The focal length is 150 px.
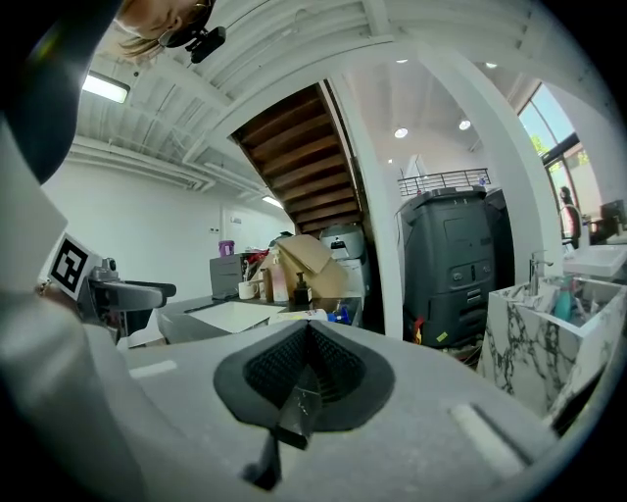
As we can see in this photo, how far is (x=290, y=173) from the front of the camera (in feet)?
6.75

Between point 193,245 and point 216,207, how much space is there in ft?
2.94

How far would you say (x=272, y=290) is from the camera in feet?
2.57

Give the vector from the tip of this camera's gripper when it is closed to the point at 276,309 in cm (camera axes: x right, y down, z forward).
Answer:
(-13.9, 20.6, 48.6)

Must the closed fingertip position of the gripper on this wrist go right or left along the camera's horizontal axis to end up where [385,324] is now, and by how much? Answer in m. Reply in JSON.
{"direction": "right", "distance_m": 0.427}

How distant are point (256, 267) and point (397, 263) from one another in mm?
1006

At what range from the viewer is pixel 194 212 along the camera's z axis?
2.24 m

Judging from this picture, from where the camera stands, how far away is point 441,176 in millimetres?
3819

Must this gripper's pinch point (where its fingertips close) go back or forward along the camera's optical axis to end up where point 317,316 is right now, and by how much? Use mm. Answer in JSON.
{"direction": "forward", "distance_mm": 225}

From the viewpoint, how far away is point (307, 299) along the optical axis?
61.8 centimetres

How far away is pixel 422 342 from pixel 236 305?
108.0 cm

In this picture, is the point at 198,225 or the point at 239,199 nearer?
the point at 198,225

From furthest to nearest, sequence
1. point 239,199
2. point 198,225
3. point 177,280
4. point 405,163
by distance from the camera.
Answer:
point 405,163
point 239,199
point 198,225
point 177,280

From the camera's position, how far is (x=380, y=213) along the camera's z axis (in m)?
0.76

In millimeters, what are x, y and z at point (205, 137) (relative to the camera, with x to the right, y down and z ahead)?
(-1272, -1325, 1301)

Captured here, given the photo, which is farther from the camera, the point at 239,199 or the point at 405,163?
the point at 405,163

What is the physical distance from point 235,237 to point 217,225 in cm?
48.6

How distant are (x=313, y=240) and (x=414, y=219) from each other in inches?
27.32

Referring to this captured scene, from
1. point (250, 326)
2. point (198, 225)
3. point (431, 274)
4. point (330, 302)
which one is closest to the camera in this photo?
point (250, 326)

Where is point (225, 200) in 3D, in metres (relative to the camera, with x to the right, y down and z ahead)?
(-1.818, -1.014, 2.822)

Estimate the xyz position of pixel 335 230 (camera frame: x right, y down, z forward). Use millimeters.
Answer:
(277, -197, 1673)

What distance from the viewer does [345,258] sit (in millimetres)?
1566

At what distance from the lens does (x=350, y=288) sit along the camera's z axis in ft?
3.83

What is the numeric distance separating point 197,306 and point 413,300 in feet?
4.16

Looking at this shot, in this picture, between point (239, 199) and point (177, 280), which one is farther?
point (239, 199)

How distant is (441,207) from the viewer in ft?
2.16

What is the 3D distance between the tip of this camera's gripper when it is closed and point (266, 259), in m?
0.73
